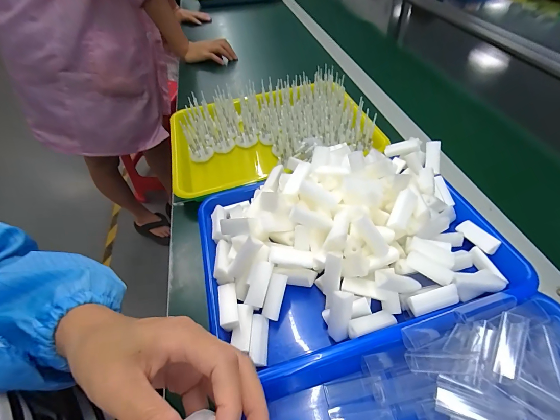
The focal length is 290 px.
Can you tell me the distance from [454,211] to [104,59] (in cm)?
84.3

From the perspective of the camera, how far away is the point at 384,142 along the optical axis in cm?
44.2

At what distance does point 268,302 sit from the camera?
0.30 metres

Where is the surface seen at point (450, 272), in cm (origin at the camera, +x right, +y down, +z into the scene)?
(17.4, 6.4, 28.9)

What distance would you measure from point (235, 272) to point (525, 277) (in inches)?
11.59

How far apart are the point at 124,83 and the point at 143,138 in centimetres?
14.8

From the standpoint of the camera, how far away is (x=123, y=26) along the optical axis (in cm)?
70.4

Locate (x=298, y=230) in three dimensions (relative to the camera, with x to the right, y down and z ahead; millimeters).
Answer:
(22, 24, 331)

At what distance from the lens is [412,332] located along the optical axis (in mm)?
257

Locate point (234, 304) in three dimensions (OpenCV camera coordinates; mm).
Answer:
(-47, 99, 303)

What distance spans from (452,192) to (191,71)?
0.67m

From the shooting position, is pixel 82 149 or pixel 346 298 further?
pixel 82 149

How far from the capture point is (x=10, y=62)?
0.69m

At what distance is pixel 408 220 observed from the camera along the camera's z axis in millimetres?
309

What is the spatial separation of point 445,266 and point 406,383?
11.9cm

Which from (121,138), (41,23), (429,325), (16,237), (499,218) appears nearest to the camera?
(429,325)

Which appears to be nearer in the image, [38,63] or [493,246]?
[493,246]

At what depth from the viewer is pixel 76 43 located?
0.70m

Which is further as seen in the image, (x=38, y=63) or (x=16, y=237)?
(x=38, y=63)

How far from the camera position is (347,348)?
25.5cm

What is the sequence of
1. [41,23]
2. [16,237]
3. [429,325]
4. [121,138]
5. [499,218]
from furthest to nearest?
1. [121,138]
2. [41,23]
3. [499,218]
4. [16,237]
5. [429,325]

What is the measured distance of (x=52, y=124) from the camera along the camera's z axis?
0.80 metres

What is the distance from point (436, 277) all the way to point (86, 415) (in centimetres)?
37.6
